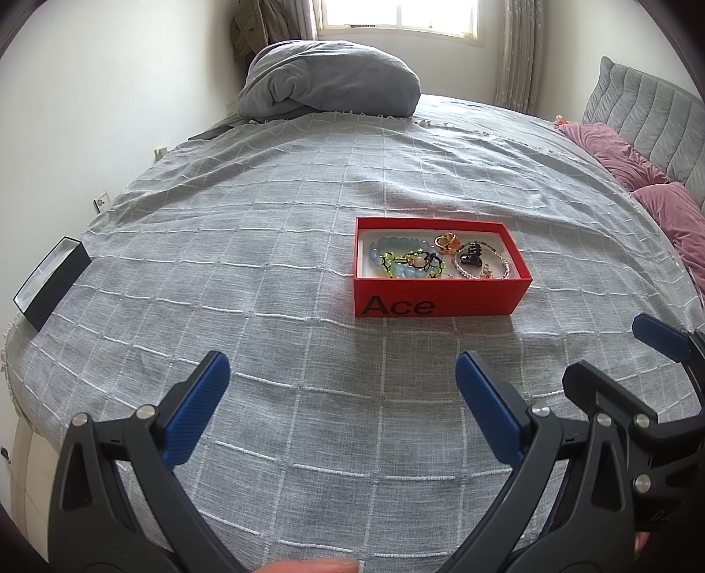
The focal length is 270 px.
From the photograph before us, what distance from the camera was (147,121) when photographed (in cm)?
102.8

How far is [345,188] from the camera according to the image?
43.9 centimetres

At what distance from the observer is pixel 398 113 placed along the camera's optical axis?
2.467ft

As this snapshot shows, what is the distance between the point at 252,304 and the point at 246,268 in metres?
0.060

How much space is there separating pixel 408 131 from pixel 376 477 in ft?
2.500

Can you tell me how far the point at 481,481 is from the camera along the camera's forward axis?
0.151 meters

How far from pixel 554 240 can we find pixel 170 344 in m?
0.558

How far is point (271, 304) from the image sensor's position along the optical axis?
28.5 centimetres

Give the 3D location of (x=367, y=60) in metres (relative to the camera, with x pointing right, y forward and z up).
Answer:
(0.085, 0.666, 0.700)

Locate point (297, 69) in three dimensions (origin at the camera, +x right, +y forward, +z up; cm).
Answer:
(-13.2, 63.0, 62.2)

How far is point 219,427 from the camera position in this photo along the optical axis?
19.5cm

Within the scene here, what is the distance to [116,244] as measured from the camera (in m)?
0.369

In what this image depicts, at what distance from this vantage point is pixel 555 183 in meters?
0.496

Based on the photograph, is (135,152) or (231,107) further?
(231,107)

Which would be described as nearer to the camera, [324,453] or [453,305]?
[324,453]

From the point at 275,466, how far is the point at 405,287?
0.189 metres

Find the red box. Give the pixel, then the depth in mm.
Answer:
(441, 304), 249 mm

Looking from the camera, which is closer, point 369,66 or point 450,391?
point 450,391
